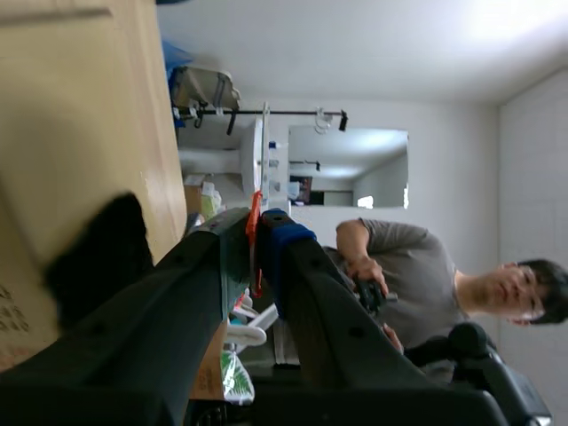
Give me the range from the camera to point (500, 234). 2.526 metres.
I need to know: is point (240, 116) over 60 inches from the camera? Yes.
